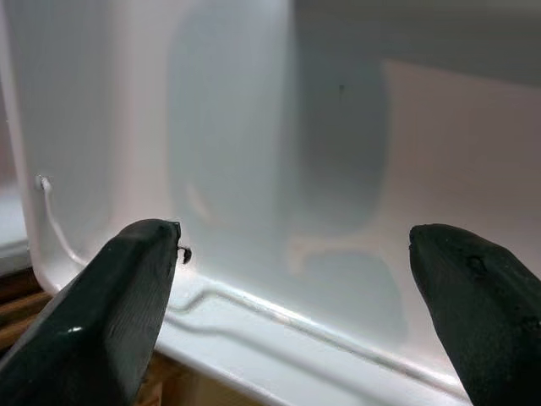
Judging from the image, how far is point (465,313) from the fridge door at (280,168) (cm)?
About 14.6 centimetres.
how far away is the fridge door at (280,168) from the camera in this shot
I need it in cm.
About 20.9 centimetres.
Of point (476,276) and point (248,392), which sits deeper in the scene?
Point (248,392).
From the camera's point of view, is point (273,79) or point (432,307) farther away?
Point (273,79).
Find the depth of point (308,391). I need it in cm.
About 19.5 centimetres.
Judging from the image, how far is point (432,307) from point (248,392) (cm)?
About 14.3 centimetres.
